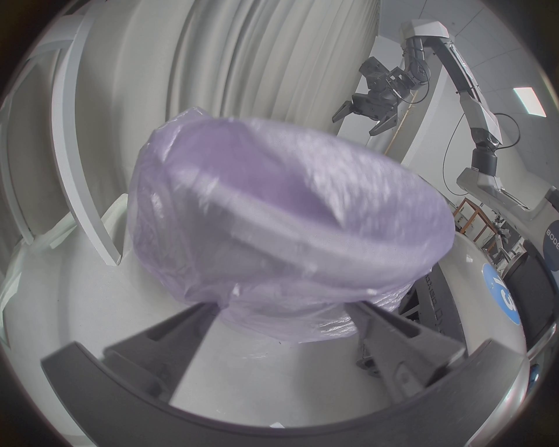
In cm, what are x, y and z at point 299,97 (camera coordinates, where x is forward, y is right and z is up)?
(72.1, 11.3, 73.8)

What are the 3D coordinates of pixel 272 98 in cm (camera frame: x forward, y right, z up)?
(60.2, -3.7, 60.9)

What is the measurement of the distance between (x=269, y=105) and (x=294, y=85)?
0.191m

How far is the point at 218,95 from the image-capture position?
31.8cm

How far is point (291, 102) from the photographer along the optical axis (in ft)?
2.238

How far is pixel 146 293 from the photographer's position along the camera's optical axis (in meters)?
0.191

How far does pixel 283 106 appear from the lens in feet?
2.186

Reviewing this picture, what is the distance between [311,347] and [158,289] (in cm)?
27.9

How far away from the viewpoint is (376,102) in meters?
0.218

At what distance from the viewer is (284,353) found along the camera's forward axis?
19.6 centimetres

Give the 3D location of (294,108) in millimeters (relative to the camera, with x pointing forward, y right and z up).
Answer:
(755, 81, 675)

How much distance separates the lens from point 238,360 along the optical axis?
0.170 meters

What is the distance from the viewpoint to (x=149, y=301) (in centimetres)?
18.5

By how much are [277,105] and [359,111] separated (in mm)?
542

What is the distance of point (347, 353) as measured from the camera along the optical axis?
0.667 feet

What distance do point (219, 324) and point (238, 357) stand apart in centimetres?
5.7
